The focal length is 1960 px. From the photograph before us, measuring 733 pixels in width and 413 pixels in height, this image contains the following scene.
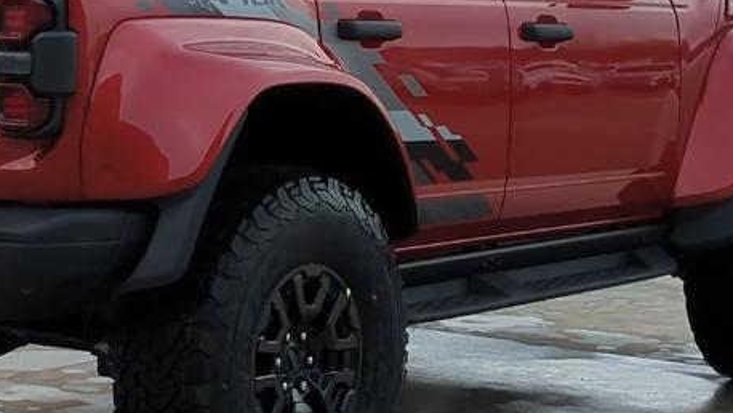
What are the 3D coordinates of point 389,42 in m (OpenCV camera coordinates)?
(0.06, -0.45, 5.36)

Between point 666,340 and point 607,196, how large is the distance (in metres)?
1.93

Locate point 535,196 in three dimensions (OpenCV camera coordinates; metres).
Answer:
(0.52, -0.03, 6.11)

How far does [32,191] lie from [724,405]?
324 cm

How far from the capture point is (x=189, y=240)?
4540mm

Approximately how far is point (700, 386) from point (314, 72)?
2.92 meters

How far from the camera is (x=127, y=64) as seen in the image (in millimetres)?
4440

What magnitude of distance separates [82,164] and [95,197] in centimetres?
8

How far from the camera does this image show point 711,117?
6.86 m

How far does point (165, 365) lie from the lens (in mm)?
4579

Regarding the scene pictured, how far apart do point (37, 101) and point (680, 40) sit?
299 centimetres

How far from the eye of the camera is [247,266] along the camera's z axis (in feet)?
15.3

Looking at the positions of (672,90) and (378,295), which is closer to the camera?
(378,295)

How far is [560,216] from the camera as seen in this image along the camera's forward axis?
6350 mm

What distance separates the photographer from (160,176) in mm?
4458

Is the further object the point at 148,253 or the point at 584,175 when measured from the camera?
the point at 584,175

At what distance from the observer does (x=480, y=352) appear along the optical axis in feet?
25.8

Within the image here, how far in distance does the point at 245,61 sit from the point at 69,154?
0.52 m

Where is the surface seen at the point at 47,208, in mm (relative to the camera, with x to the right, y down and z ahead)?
(-729, 7, 4439)

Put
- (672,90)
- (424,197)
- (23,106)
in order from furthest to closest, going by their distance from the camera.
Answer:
1. (672,90)
2. (424,197)
3. (23,106)

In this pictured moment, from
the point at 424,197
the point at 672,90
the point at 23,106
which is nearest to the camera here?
the point at 23,106

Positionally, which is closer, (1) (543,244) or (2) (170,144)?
(2) (170,144)

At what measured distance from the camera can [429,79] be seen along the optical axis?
550 centimetres
